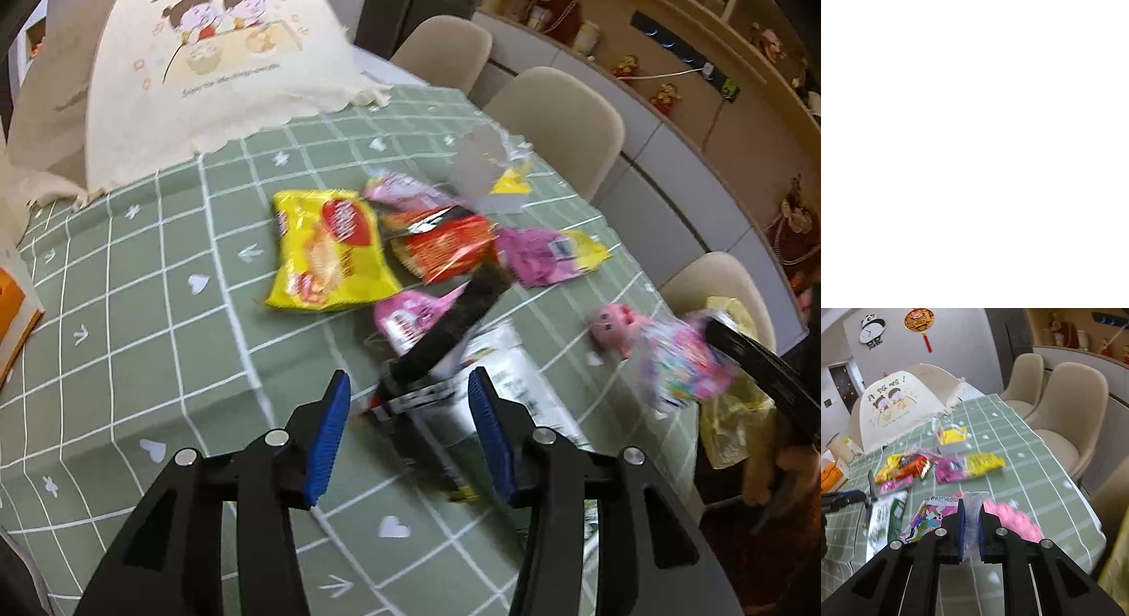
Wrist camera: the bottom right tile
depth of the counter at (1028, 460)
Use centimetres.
roughly 26.4 centimetres

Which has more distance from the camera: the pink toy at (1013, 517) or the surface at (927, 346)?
the surface at (927, 346)

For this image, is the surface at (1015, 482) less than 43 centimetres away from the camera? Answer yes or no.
yes

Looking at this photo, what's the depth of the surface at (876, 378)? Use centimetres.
roughly 138.5 centimetres

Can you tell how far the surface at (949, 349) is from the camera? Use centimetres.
roughly 143.8 centimetres

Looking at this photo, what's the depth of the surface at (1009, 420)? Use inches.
roughly 14.9 inches

